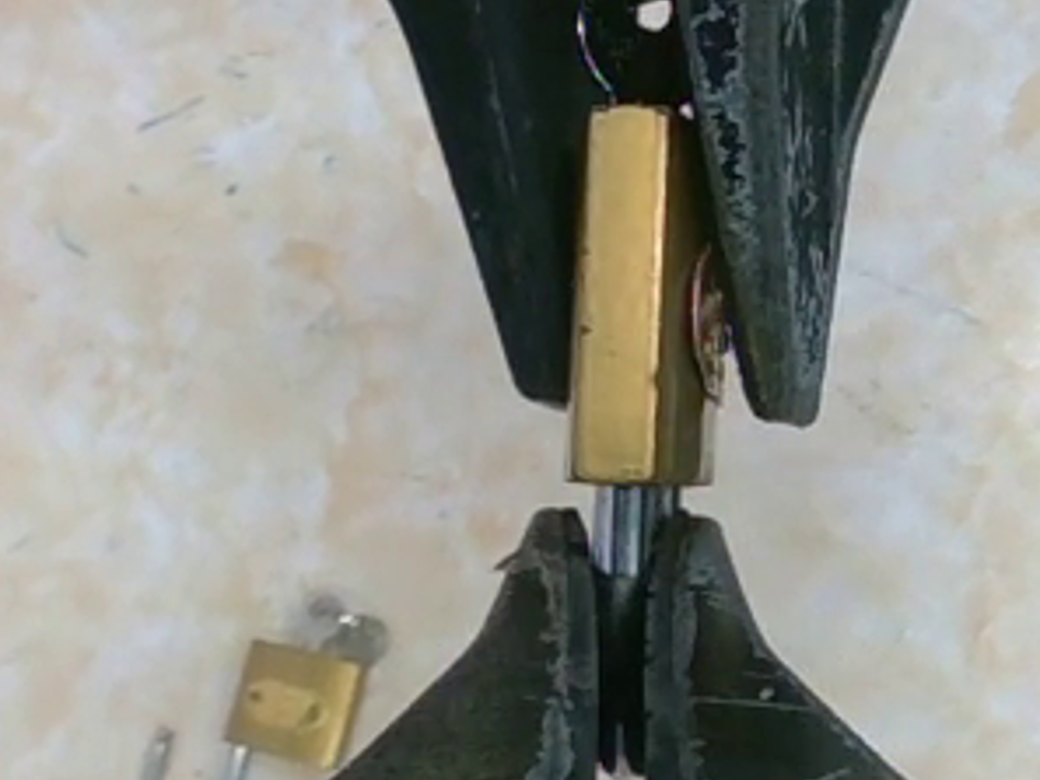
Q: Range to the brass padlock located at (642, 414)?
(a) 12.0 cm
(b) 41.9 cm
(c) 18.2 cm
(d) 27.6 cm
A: a
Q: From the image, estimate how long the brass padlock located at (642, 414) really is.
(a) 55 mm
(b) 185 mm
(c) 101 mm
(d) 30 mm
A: d
